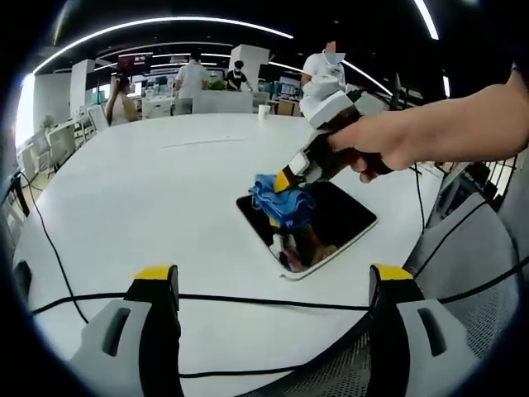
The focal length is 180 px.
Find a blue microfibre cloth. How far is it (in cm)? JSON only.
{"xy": [289, 207], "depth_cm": 25.6}
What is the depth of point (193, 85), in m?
1.988
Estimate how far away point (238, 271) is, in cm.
19.6
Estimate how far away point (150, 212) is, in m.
0.248
